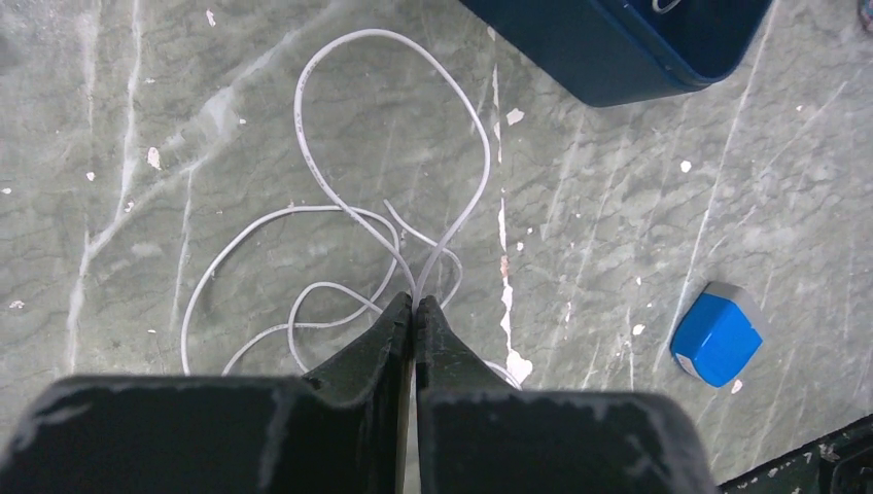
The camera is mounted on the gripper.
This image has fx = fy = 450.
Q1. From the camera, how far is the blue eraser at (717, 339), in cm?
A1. 24.7cm from the camera.

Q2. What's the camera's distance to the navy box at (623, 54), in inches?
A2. Its depth is about 6.4in.

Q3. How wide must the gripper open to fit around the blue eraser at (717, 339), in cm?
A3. I'd estimate 4.5cm.

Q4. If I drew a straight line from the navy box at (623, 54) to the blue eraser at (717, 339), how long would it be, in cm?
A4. My estimate is 17.3cm.

